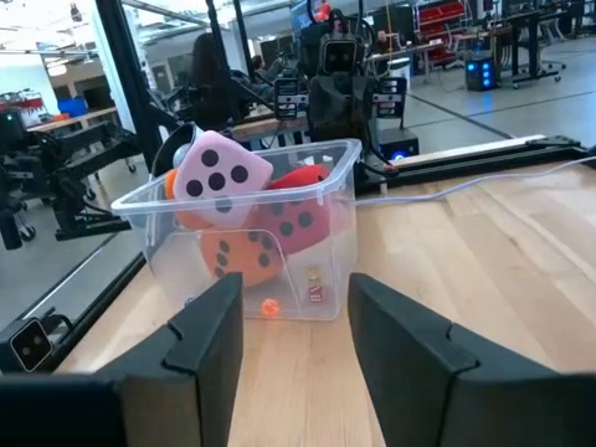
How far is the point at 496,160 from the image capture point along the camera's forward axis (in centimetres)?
73.5

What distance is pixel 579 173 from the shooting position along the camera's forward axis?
654 millimetres

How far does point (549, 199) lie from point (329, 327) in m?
0.390

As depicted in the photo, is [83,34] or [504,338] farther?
[83,34]

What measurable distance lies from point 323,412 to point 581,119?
13.848 ft

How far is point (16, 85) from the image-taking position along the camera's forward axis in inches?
192.24

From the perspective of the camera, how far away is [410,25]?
228.47 inches

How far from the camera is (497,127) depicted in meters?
3.918

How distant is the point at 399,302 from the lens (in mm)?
88

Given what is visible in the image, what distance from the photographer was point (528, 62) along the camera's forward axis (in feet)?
19.053

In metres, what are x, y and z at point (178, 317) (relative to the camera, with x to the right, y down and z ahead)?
(-0.023, 0.018, 0.077)

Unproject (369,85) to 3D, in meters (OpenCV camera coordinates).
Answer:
(0.096, -0.189, 0.561)

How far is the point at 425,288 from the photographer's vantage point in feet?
1.447

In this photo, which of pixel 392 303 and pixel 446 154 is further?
pixel 446 154

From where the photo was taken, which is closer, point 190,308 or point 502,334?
point 190,308

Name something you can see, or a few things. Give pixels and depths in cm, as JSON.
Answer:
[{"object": "orange die", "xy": [235, 253], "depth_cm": 37.2}, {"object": "pink die", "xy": [221, 168], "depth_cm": 38.9}, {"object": "red die", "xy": [299, 214], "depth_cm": 34.2}]

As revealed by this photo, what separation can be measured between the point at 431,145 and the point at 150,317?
3621 mm

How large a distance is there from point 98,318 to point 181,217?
0.257 metres
